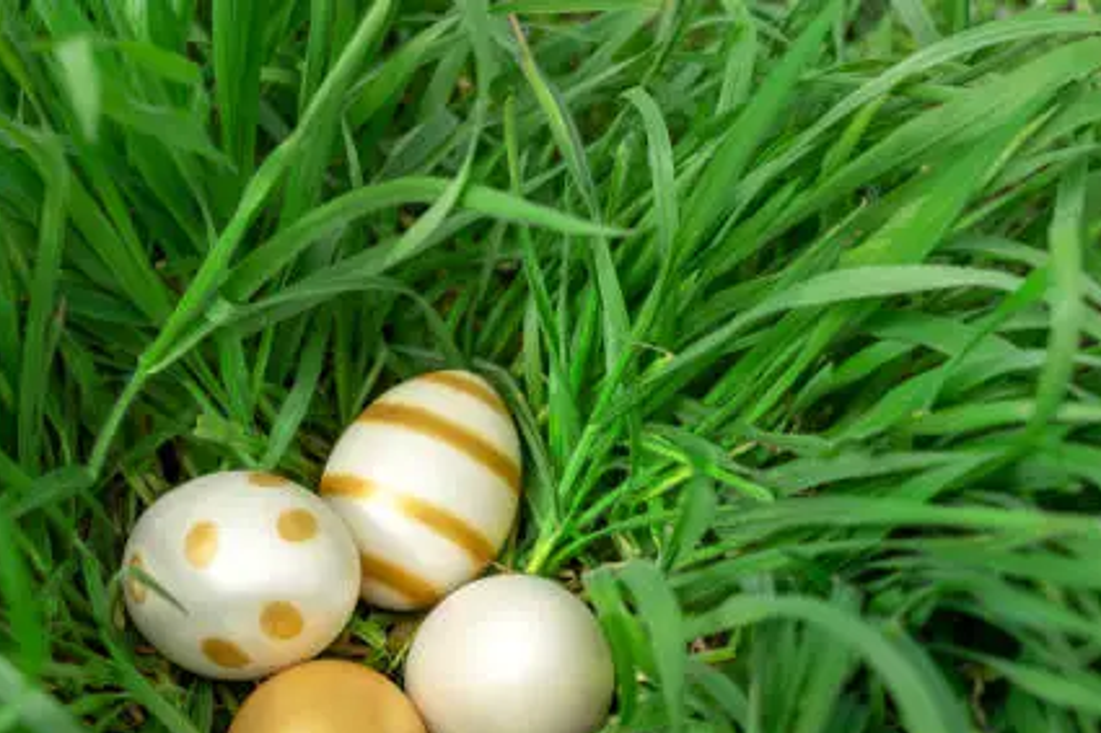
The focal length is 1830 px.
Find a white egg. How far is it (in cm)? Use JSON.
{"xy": [242, 573], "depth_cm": 38.0}
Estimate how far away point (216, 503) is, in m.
0.39
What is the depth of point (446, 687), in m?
0.39
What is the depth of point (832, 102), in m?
0.40
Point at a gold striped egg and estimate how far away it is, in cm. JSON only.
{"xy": [426, 485], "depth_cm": 39.7}
